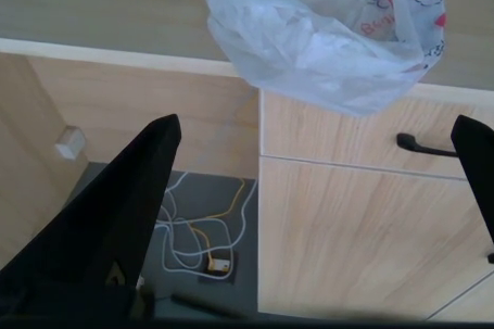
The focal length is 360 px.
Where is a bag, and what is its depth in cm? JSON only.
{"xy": [294, 41], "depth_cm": 28.2}
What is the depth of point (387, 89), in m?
0.317
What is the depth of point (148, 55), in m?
0.360
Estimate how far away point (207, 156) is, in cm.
126.4
